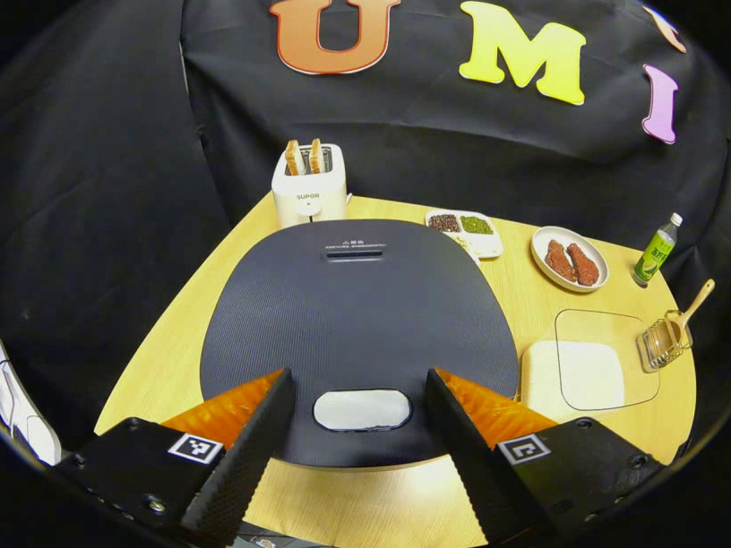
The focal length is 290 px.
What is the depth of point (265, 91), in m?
0.594
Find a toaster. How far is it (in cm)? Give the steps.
Position in the image: (308, 192)
Edge pixels: (271, 190), (345, 179)
Span in the image = √((345 - 271)² + (190 - 179)²) = 75 px
Actual span ≈ 11.8 cm
Depth = focal length × actual span / span in the image = 290 × 11.8 / 75 = 45.6 cm
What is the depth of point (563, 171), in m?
0.602
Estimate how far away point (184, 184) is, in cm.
73.3
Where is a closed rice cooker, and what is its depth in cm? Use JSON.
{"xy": [353, 320], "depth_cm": 19.3}
